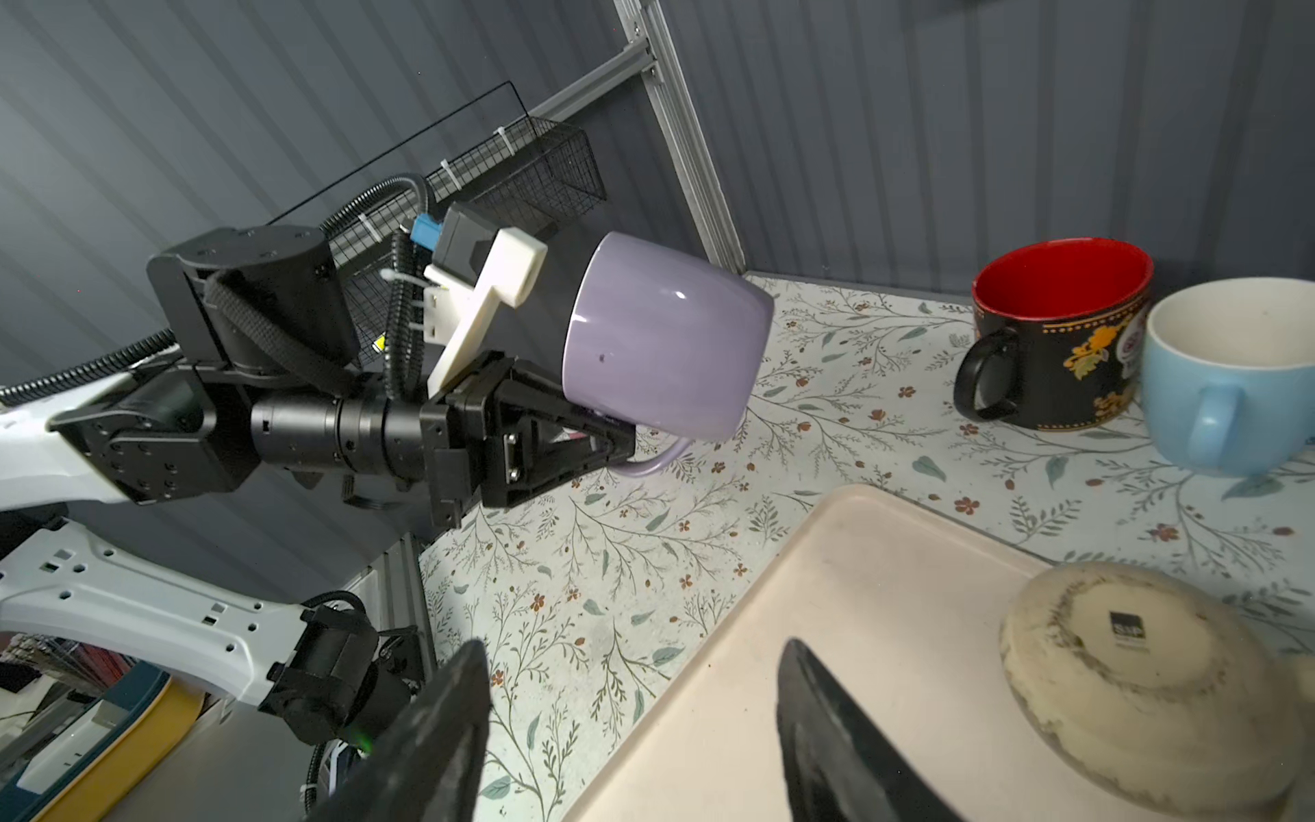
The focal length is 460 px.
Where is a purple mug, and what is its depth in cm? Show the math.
Pixel: (668, 329)
Endpoints: (567, 335), (749, 395)
Size in the image = √((749 − 567)² + (395 − 335)²) = 192 px
Physical size ≈ 8.7 cm
Distance = focal length × physical size / size in the image = 460 × 8.7 / 192 = 20.8 cm
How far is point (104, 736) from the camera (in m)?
0.596
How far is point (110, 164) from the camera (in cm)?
47.6
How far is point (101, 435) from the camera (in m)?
0.219
